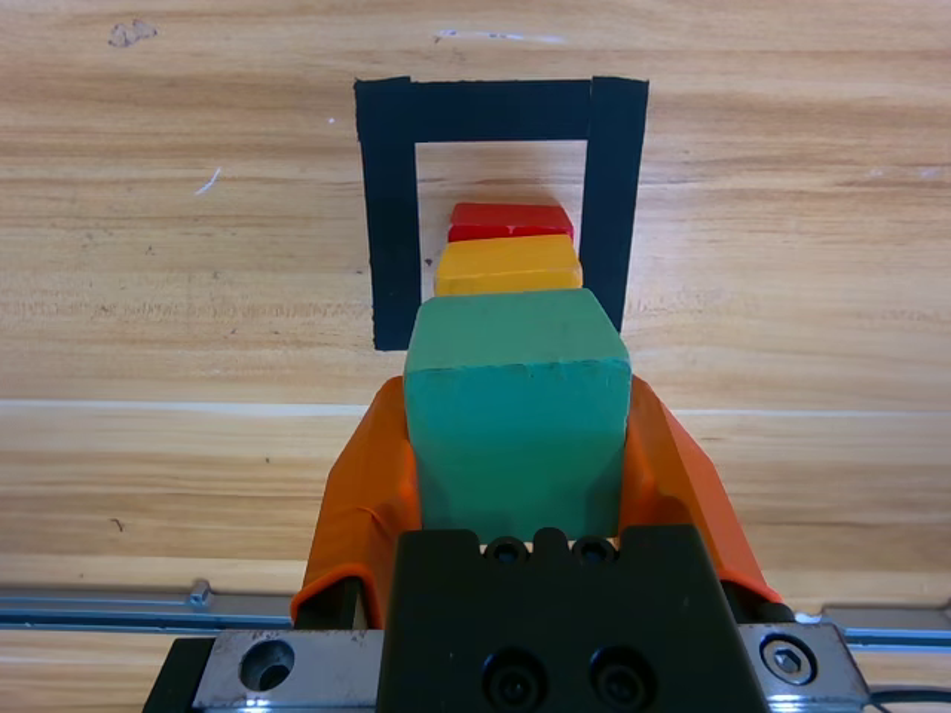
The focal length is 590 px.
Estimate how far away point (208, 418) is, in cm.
26.4
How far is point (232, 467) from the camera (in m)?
0.275
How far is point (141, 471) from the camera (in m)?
0.277
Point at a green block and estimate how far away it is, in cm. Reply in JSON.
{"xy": [513, 400], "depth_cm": 11.1}
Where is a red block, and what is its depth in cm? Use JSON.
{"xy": [510, 222], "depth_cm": 19.0}
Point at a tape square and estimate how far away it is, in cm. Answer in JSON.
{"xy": [394, 208], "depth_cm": 22.2}
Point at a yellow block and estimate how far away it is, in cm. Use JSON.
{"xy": [507, 268], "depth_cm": 15.6}
